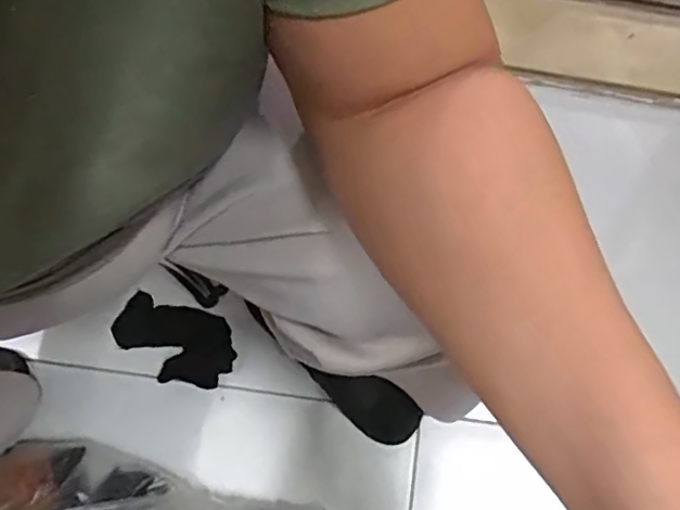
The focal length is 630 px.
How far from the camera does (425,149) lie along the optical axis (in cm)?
27.5

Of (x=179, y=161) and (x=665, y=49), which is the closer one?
(x=179, y=161)

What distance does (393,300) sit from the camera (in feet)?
1.143

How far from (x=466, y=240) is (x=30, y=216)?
0.196 meters

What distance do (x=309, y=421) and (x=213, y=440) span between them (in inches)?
4.46

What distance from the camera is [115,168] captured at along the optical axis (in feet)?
0.993

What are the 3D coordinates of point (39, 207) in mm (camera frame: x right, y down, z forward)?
(-136, -21, 295)

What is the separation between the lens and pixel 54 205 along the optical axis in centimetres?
30.0

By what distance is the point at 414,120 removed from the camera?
0.277 m

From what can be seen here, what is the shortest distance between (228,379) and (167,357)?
79mm

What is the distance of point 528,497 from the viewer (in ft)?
2.214

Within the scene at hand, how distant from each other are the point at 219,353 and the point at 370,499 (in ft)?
0.799

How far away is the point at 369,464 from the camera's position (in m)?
0.740

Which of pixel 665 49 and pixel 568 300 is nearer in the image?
pixel 568 300

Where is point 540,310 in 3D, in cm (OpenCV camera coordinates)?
(7.8, 2.2, 24.3)

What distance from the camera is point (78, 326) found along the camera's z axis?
2.524ft

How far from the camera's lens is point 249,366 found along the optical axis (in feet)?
2.458

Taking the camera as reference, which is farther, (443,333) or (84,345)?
(84,345)

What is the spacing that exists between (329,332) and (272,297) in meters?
0.045

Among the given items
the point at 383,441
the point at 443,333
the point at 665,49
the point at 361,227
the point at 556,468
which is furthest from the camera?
the point at 665,49

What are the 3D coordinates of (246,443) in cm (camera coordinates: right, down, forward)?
(-10.9, 22.1, 75.0)

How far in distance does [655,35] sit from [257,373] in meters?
0.674

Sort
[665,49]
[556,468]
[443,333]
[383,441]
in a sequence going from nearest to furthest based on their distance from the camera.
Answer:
[556,468], [443,333], [383,441], [665,49]
